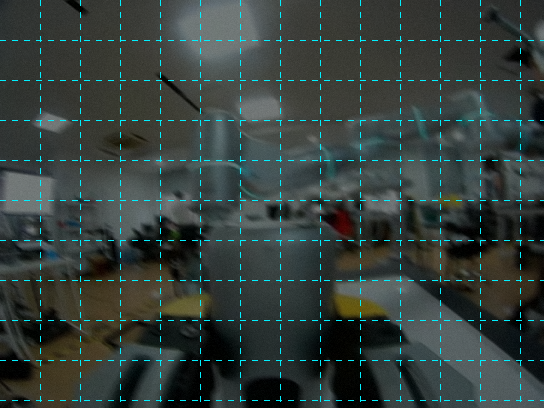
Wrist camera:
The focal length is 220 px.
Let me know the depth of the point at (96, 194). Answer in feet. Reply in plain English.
Looks like 12.4 feet.

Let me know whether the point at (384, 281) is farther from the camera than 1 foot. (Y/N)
Y.

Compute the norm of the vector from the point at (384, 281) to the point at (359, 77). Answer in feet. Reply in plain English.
About 9.0 feet, straight-line.

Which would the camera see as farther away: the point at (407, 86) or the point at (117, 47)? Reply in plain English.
The point at (407, 86) is the farther one.

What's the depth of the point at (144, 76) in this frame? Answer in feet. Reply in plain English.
About 6.1 feet from the camera.

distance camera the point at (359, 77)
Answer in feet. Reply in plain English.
Roughly 7.9 feet.

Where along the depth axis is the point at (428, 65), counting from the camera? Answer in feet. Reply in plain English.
I'd say 6.1 feet.

